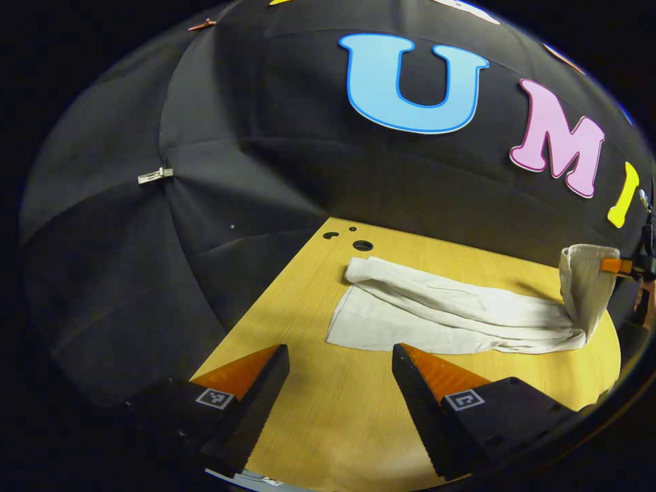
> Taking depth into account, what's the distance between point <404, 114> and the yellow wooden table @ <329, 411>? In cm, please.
About 61.3 centimetres.
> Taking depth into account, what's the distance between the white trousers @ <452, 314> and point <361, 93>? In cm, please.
About 55.3 centimetres.
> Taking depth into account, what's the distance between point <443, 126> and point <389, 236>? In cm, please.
About 38.0 centimetres.
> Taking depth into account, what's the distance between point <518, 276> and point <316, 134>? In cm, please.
About 71.1 centimetres.
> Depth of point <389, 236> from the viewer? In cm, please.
About 61.9 centimetres.
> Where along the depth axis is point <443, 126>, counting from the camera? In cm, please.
About 35.8 centimetres.
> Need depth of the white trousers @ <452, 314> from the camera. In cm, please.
About 34.3 centimetres.
